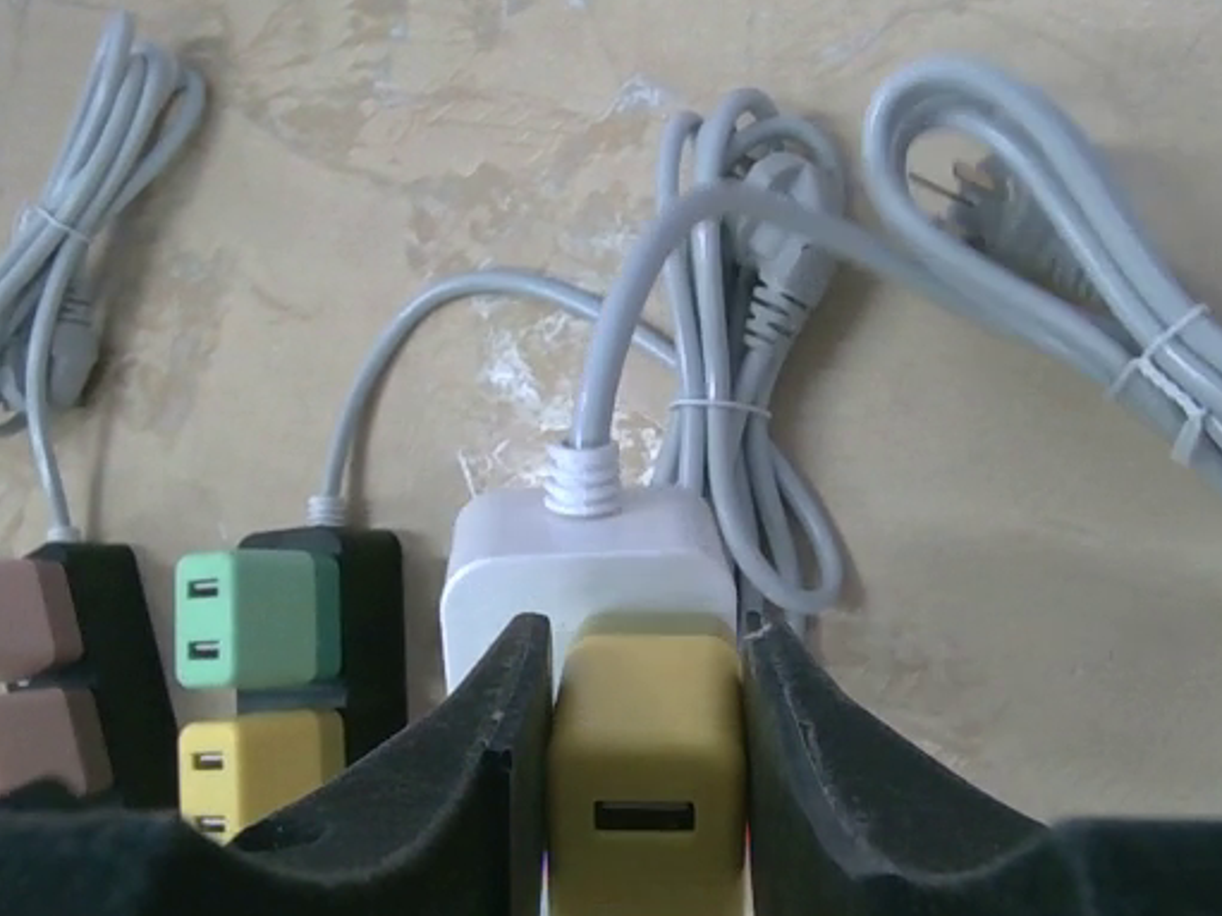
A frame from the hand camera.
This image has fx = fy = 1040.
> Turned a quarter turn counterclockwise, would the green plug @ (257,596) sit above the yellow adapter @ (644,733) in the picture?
No.
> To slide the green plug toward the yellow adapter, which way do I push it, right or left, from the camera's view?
Right.
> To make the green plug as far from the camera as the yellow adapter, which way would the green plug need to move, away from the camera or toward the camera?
Toward the camera.
